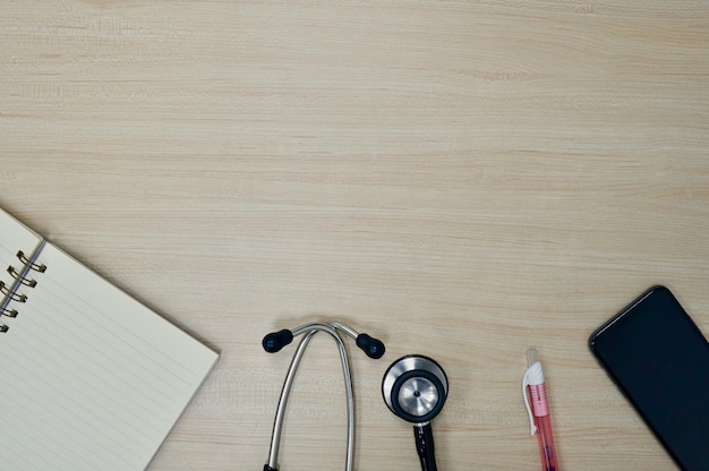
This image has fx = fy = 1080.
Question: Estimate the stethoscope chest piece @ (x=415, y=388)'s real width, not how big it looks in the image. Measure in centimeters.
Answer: 4.7 centimeters

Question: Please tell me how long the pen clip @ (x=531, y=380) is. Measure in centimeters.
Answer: 5.1 centimeters

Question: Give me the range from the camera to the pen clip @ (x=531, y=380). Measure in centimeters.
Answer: 76.1 centimeters

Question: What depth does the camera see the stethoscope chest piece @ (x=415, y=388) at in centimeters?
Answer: 74.1 centimeters

